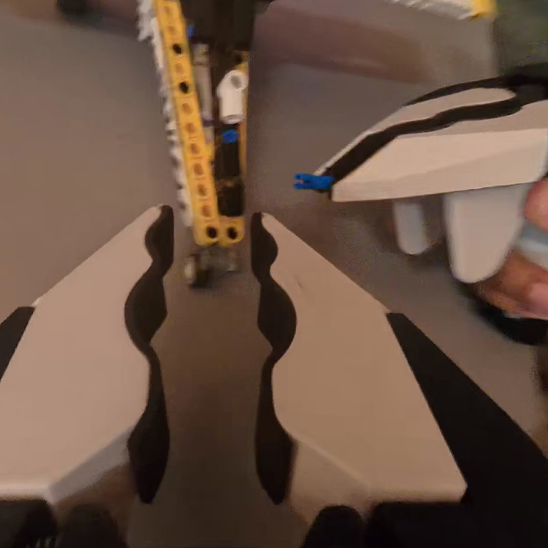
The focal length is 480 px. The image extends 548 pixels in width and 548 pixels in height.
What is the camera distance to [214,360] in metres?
0.19

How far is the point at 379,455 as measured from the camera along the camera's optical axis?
71 mm

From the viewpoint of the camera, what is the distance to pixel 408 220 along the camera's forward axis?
0.20 metres

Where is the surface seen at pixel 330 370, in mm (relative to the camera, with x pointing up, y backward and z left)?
(-16, -83, -9)

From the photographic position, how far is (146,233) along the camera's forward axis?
11.6cm

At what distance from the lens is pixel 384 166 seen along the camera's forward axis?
0.496ft

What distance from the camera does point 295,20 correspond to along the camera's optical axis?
33.3 cm

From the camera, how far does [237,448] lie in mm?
177

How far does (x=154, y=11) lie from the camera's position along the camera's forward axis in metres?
0.18

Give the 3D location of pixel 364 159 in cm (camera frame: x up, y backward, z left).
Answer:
(3.8, -16.3, -2.8)

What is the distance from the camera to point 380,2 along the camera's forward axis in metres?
0.40

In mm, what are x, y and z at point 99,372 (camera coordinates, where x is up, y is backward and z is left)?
(-16, -78, 29)
